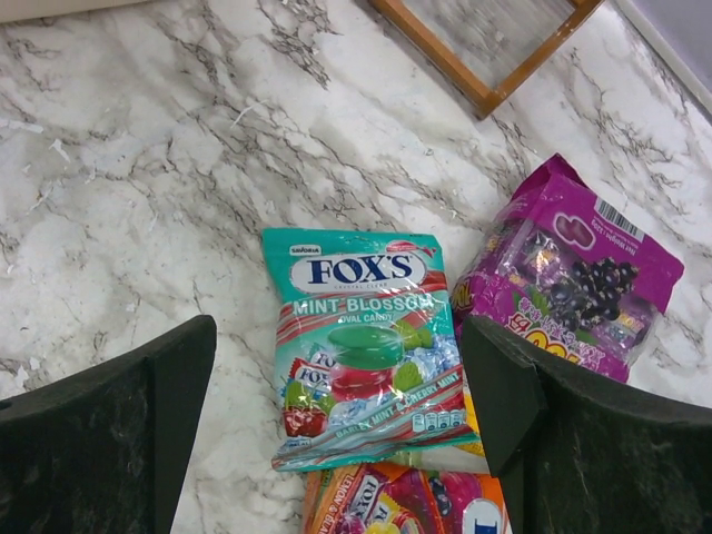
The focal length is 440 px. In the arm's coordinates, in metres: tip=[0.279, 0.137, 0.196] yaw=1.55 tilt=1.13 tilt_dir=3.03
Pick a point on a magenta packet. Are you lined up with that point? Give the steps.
Magenta packet: pixel (564, 273)
Spot straight below the gripper: (301, 349)
Offset right in the image ≈ 0.184 m
Offset up in the image ≈ 0.052 m
Image right, in the arm's axes = (cos(yaw), sin(yaw)) = (cos(1.55), sin(1.55)) = (0.021, 1.000)
Image up, in the arm's axes = (-sin(yaw), cos(yaw)) = (-1.000, 0.021)
Move = offset right * image right + offset up * image up = 0.184 * (0.021, 1.000) + 0.052 * (-1.000, 0.021) = (-0.048, 0.185) m
New position = tip + move = (0.279, 0.137) + (-0.048, 0.185) = (0.231, 0.322) m
Distance to move = sqrt((-0.048)^2 + 0.185^2) = 0.191 m
Lined up (within 0.02 m)? 0.191 >= 0.02, so no
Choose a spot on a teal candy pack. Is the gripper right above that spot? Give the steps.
Teal candy pack: pixel (369, 366)
Spot straight below the gripper: (301, 349)
Offset right in the image ≈ 0.045 m
Offset up in the image ≈ -0.011 m
Image right, in the arm's axes = (cos(yaw), sin(yaw)) = (cos(1.55), sin(1.55)) = (0.021, 1.000)
Image up, in the arm's axes = (-sin(yaw), cos(yaw)) = (-1.000, 0.021)
Move = offset right * image right + offset up * image up = 0.045 * (0.021, 1.000) + (-0.011) * (-1.000, 0.021) = (0.012, 0.045) m
New position = tip + move = (0.279, 0.137) + (0.012, 0.045) = (0.291, 0.182) m
Distance to move = sqrt(0.012^2 + 0.045^2) = 0.047 m
Lined up (within 0.02 m)? 0.047 >= 0.02, so no
